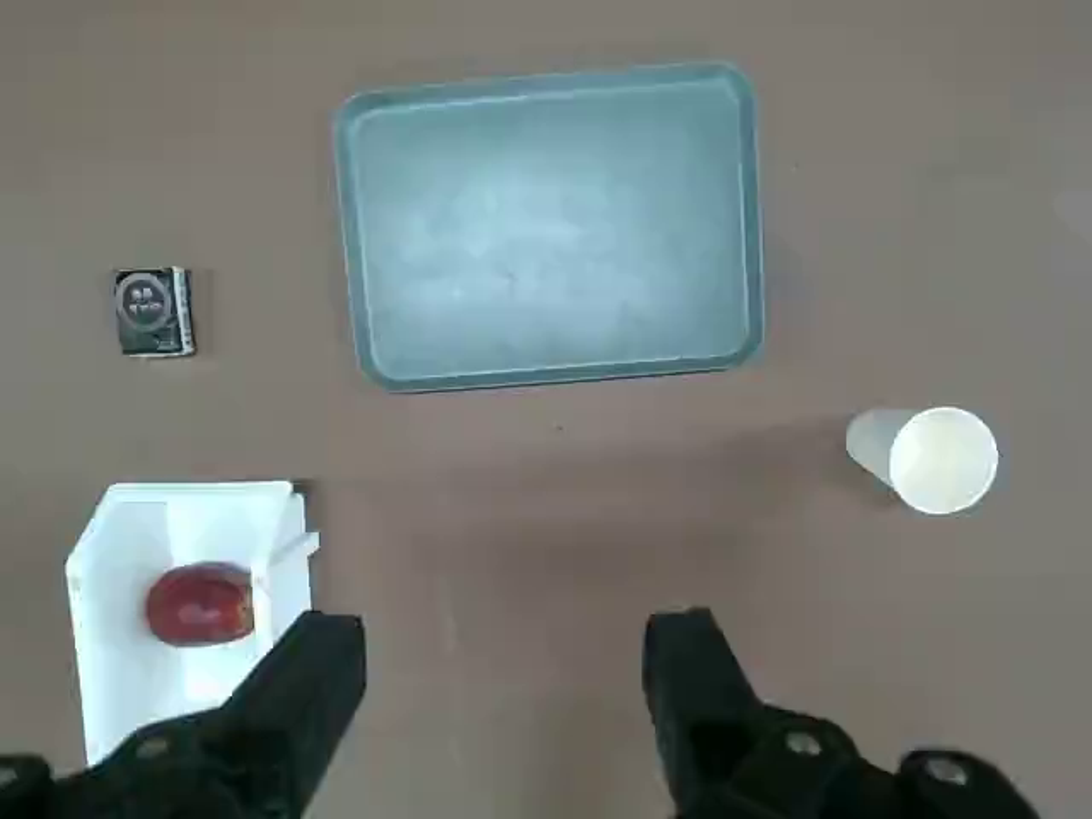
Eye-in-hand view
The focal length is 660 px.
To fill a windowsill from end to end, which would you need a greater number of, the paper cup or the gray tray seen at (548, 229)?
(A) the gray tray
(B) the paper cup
(B)
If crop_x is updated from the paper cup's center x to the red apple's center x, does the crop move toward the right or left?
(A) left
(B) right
(A)
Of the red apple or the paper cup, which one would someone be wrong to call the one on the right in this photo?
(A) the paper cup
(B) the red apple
(B)
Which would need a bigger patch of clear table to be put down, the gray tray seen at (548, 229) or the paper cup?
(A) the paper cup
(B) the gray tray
(B)
